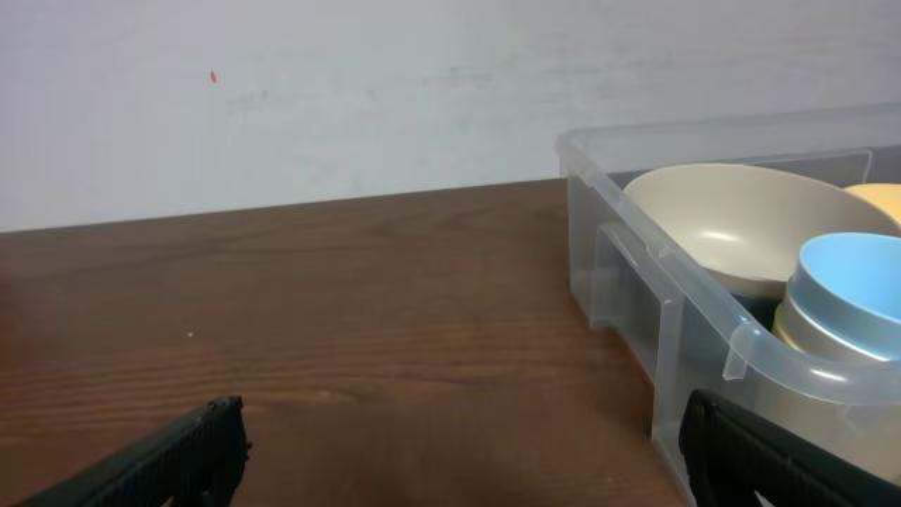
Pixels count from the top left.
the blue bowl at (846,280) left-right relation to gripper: Right.
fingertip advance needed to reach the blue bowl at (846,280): 12 cm.
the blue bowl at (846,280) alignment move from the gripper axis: Right by 19 cm and down by 3 cm.
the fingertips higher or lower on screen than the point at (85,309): Lower.
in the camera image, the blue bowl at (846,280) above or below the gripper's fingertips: Above.
